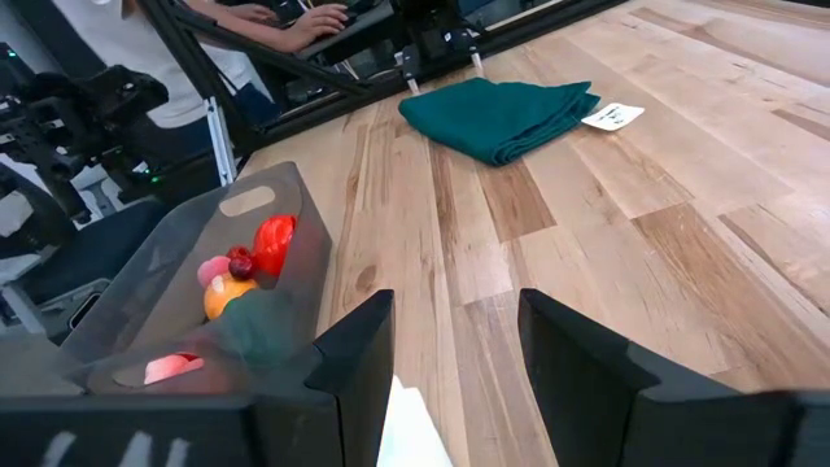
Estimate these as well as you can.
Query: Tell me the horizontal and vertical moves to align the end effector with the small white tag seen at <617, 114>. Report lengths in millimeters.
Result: 170 right, 22 up
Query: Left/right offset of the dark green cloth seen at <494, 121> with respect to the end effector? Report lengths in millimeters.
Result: 66 right
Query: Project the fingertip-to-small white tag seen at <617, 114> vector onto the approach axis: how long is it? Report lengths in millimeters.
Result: 308
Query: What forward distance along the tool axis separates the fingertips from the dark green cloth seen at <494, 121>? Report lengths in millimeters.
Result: 376
